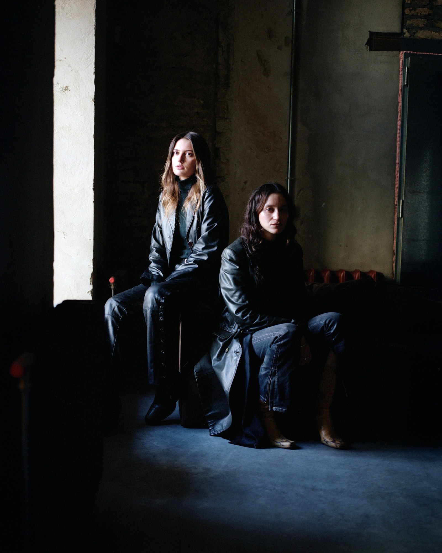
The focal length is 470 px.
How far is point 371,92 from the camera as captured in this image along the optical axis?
4469mm

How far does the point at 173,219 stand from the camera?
3.09 metres

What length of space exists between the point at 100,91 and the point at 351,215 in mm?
2526

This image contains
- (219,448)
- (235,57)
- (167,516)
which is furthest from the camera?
(235,57)

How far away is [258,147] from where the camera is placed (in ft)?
14.5

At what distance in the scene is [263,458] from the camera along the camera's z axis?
228 centimetres

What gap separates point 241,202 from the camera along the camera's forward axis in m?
4.45

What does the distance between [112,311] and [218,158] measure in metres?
2.19

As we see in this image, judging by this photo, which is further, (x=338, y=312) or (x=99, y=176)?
(x=99, y=176)

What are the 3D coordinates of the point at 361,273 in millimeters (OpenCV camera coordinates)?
(1318, -32, 4395)

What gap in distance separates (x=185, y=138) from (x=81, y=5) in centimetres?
130

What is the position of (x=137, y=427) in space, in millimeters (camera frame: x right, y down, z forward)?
(-473, 854, 2658)

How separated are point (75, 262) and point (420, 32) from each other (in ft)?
12.5

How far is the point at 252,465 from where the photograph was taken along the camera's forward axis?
7.20 ft

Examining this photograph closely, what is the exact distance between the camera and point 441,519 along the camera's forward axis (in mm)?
1749

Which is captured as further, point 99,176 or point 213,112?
point 213,112

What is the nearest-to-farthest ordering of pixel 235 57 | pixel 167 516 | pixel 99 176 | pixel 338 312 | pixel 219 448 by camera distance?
pixel 167 516 → pixel 219 448 → pixel 338 312 → pixel 99 176 → pixel 235 57

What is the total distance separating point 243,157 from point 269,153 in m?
0.25

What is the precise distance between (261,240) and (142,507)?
4.92ft

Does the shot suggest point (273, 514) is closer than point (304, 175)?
Yes

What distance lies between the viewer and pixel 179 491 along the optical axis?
6.34ft

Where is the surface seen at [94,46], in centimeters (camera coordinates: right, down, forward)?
(-90, -164, 334)

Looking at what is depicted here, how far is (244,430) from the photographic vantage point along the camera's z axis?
245 centimetres
